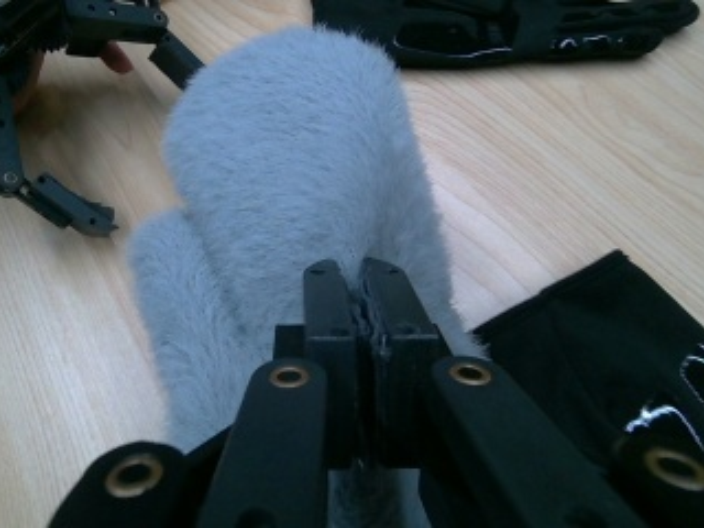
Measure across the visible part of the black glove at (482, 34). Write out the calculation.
True span ~ 17.1 cm
Edges: (359, 34), (667, 34)
Span in pixels = 667 - 359 = 308 px
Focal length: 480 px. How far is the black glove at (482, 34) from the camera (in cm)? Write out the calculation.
Depth = focal length * true span / span in pixels = 480 * 17.1 / 308 = 26.6 cm
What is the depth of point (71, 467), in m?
0.19
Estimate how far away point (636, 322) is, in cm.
18.5
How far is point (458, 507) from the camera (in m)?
0.06
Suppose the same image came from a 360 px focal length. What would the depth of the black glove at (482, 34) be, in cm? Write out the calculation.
Depth = focal length * true span / span in pixels = 360 * 17.1 / 308 = 20.0 cm
